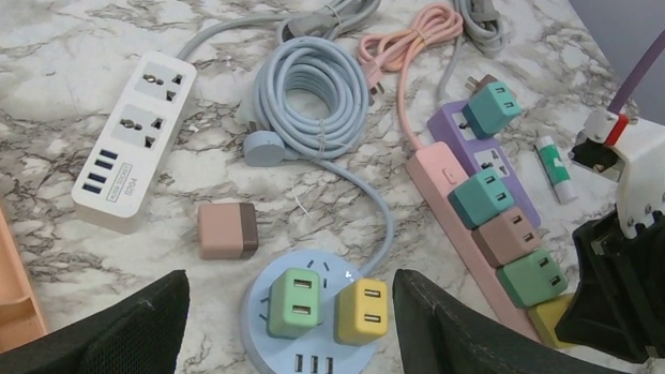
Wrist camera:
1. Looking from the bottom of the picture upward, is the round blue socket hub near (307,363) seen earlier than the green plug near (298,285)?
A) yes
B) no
A)
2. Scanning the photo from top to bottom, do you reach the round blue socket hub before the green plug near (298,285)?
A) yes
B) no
B)
